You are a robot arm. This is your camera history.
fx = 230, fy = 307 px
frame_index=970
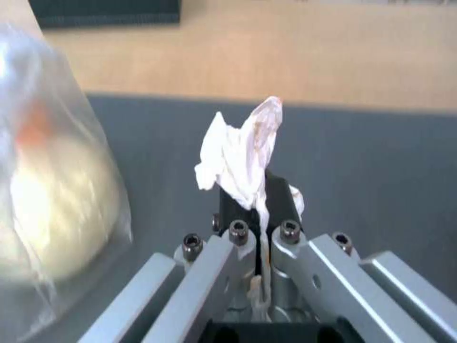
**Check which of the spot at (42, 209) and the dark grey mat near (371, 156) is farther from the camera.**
the dark grey mat near (371, 156)

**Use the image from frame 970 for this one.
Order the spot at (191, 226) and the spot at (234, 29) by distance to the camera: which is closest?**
the spot at (191, 226)

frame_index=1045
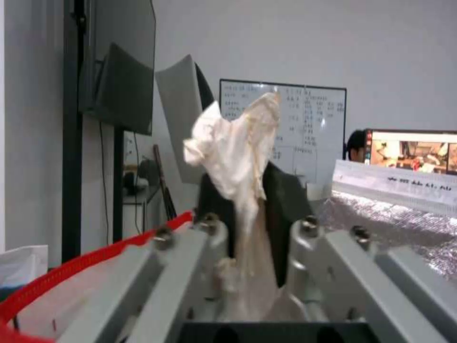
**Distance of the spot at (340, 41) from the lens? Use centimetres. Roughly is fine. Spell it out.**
two hundred eighty-three centimetres

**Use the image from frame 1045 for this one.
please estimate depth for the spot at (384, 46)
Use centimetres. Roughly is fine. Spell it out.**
two hundred eighty-six centimetres

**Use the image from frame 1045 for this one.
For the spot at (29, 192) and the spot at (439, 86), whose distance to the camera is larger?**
the spot at (439, 86)

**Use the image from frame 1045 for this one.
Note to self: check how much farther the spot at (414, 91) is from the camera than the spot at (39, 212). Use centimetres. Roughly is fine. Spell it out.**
two hundred twenty-four centimetres

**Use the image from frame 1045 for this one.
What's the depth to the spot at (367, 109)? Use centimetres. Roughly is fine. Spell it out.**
two hundred ninety-two centimetres

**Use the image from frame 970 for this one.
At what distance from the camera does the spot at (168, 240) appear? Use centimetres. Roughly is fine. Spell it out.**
sixteen centimetres

